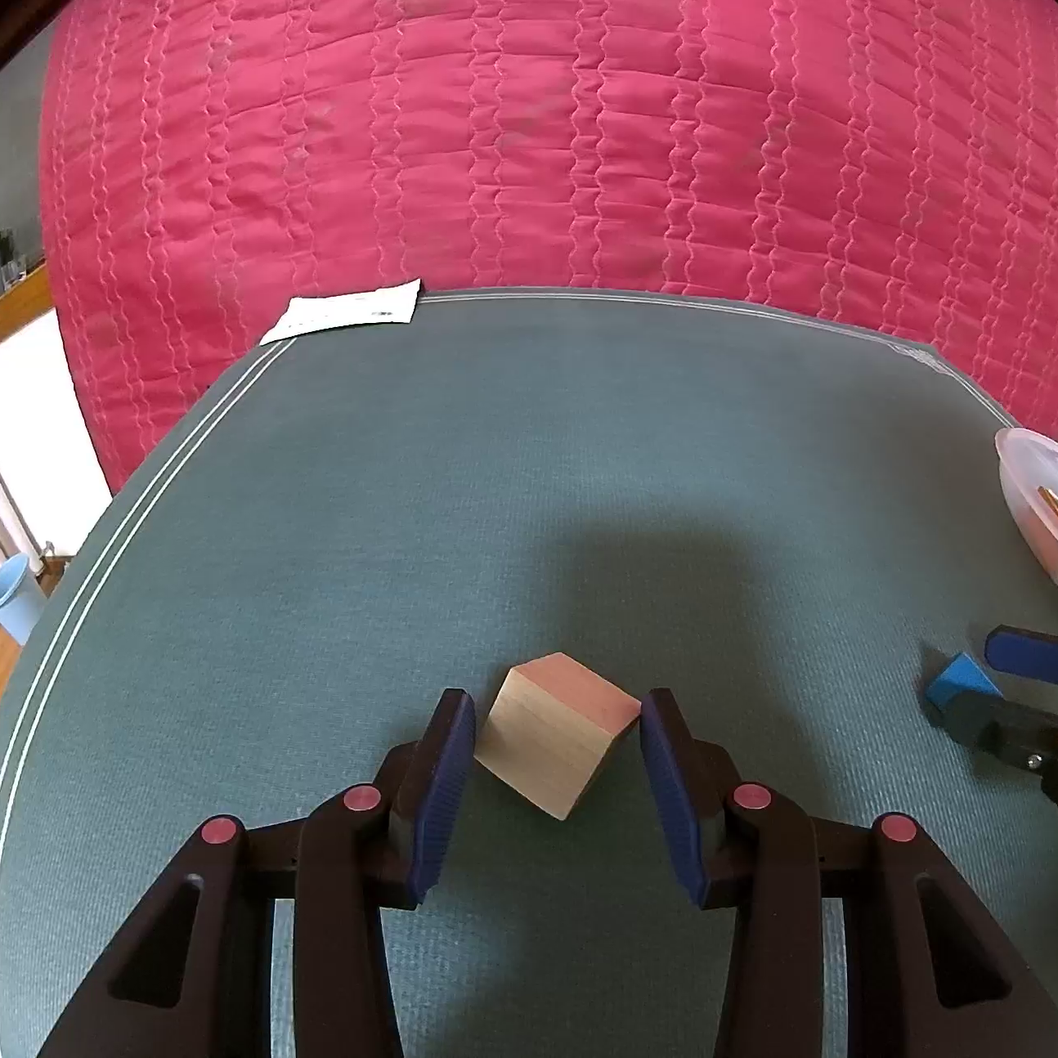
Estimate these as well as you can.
Question: Before I do anything, I need to know how wide the wooden cube is.
Answer: 0.029 metres.

Question: Say the depth of the green mat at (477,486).
Answer: 0.223 metres.

Question: What's the camera's distance to the red quilt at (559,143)?
Answer: 0.361 metres.

Question: From this vantage point, how far off is the white paper?
Answer: 0.397 metres.

